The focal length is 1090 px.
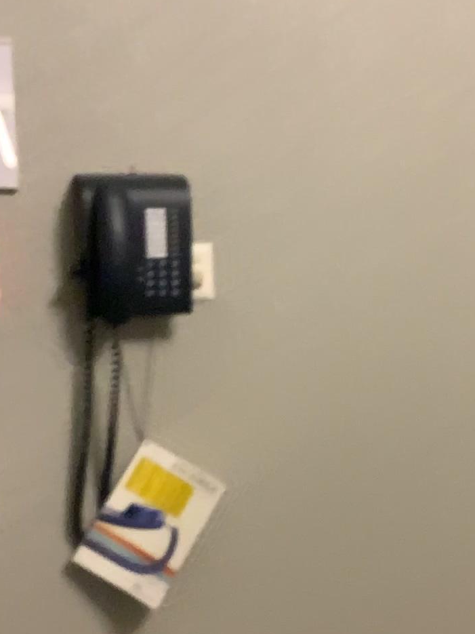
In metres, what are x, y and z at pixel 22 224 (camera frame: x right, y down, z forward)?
(-0.32, -0.14, 1.64)

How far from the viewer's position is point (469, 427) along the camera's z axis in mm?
1868

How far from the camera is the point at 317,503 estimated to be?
5.89ft

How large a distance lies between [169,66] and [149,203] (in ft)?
0.75

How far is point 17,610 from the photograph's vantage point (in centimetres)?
166

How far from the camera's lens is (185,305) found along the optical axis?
170 cm

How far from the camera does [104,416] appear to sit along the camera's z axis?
168 cm

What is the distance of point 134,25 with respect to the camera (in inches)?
65.8

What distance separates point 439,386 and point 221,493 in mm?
418

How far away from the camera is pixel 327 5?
5.75 feet

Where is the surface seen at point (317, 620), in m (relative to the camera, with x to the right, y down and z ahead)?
(0.13, 0.51, 1.80)

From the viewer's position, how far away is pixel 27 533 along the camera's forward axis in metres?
1.66

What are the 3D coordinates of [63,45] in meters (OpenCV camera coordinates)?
(-0.26, -0.40, 1.64)

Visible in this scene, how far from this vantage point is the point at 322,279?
1.78 m
